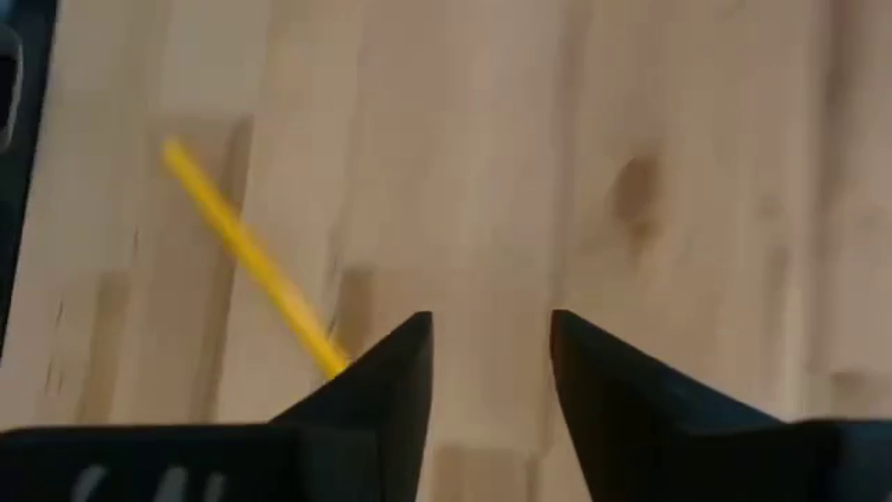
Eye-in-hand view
Would a move to the left bring the gripper in line with the slim yellow pencil?
Answer: yes
how far ahead of the gripper tips is the slim yellow pencil along its axis
I need it in m. Digits only.
Answer: 0.065
